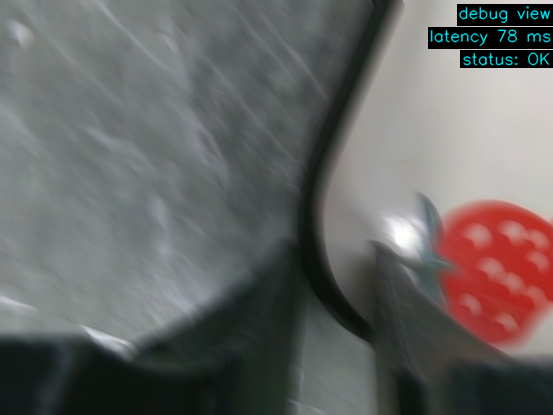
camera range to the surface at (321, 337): 16.2 centimeters
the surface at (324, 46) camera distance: 14.2 centimeters
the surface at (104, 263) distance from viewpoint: 15.4 centimeters
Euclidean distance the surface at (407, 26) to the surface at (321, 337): 9.7 centimeters
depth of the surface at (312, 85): 14.4 centimeters
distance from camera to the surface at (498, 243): 15.6 centimeters
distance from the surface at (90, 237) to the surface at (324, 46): 8.3 centimeters
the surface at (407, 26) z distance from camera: 13.9 centimeters
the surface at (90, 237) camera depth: 15.2 centimeters
